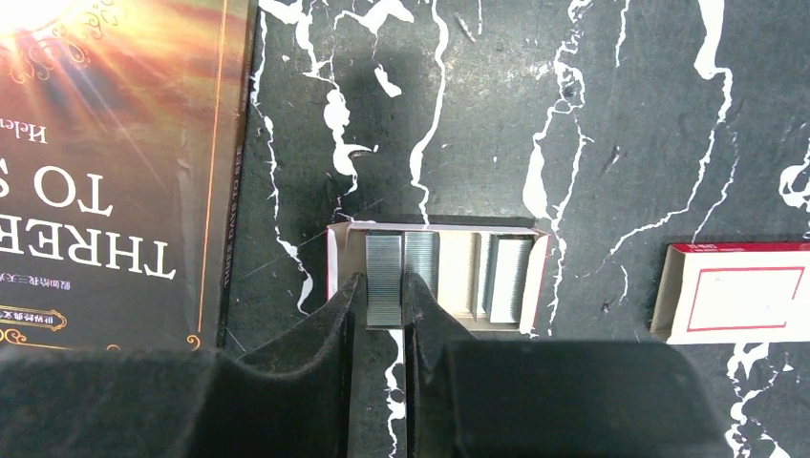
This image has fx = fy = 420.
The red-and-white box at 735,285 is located 13.3 centimeters from the end effector's fingertips.
